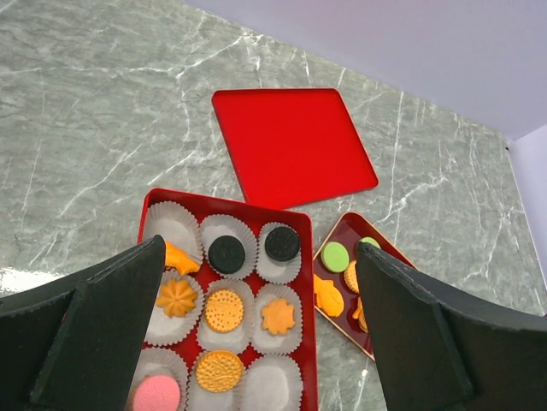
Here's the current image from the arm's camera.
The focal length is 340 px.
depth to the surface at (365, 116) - 64 cm.
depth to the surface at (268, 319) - 40 cm.
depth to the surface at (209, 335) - 38 cm.
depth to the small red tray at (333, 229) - 49 cm.
